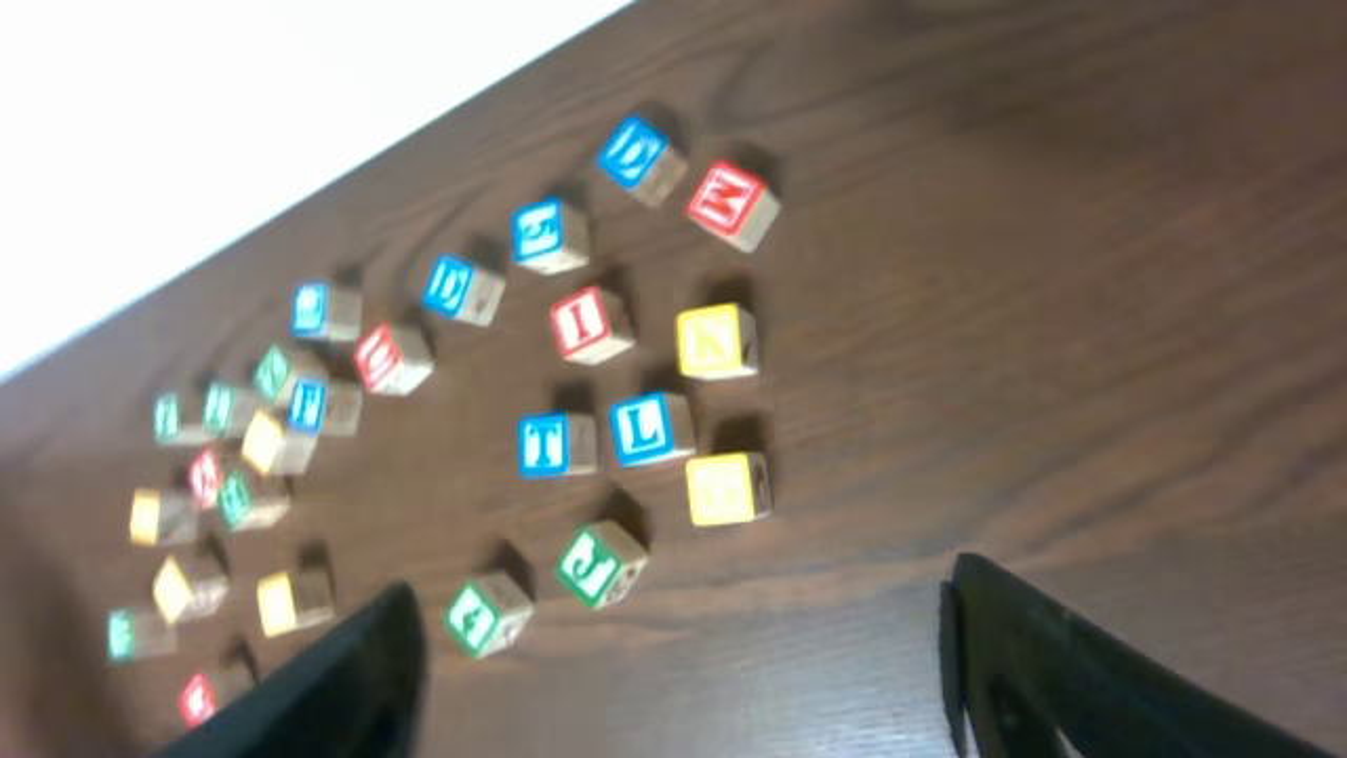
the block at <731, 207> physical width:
4 cm
